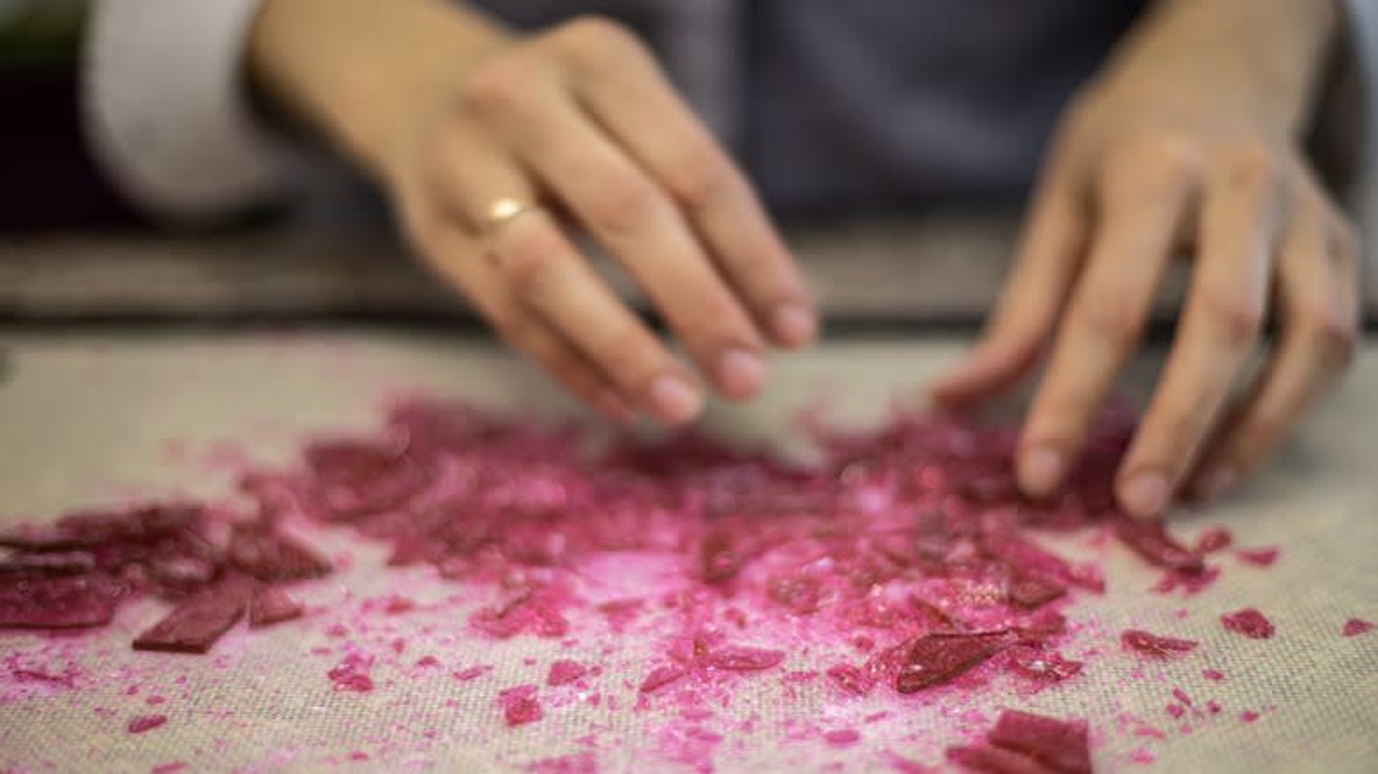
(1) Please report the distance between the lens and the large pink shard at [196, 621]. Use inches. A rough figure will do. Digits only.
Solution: 14
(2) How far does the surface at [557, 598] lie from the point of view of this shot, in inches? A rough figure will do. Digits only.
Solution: 14
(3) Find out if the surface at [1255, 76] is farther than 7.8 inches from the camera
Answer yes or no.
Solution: Yes
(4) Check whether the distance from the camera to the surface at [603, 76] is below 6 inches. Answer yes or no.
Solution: No
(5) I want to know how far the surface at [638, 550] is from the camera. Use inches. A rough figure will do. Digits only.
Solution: 15
